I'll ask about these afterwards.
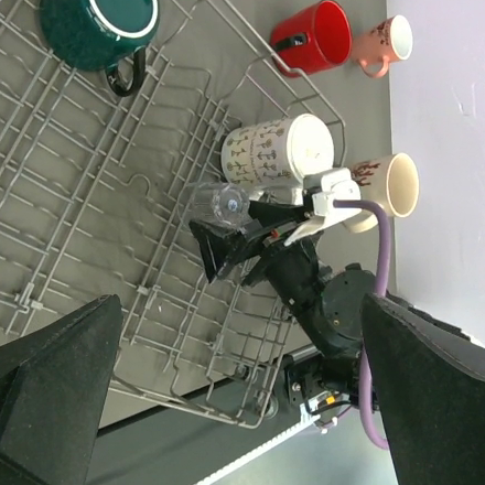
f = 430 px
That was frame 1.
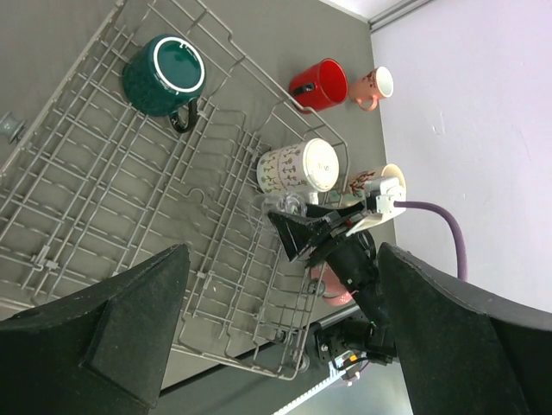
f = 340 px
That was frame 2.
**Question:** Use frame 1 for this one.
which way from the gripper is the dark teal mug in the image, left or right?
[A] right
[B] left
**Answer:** B

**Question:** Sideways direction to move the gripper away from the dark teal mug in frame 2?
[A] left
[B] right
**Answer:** B

